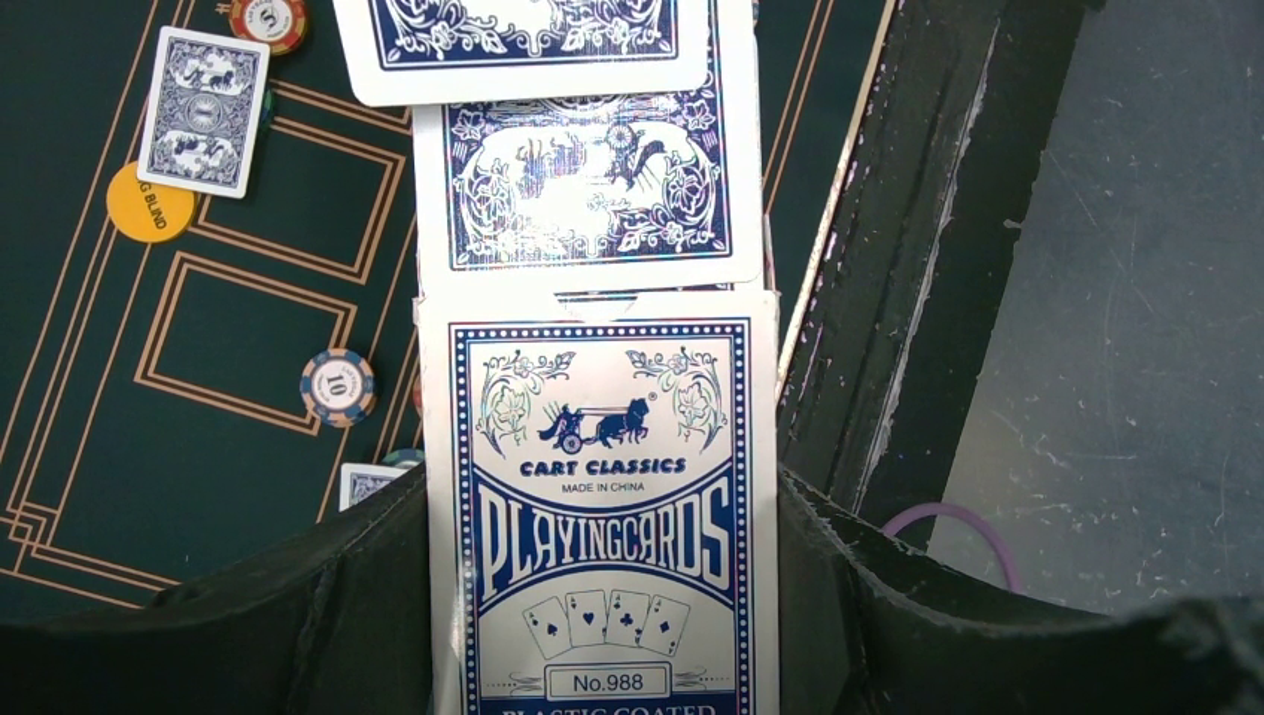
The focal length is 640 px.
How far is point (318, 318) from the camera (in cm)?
36.8
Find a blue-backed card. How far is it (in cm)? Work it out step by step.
Pixel: (207, 66)
Edge pixels: (148, 103), (259, 122)
Span in pixels = sqrt((259 - 148)^2 + (122 - 103)^2) = 113 px
True span ≈ 6.5 cm
Distance = focal length * true span / span in pixels = 640 * 6.5 / 113 = 36.8 cm
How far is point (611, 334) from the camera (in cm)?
11.5
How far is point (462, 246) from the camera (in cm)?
11.4
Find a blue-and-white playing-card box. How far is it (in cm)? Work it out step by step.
Pixel: (602, 446)
Edge pixels: (429, 504), (773, 502)
Span in pixels = sqrt((773 - 429)^2 + (504 - 502)^2) = 344 px
True span ≈ 6.2 cm
Distance = focal length * true span / span in pixels = 640 * 6.2 / 344 = 11.5 cm
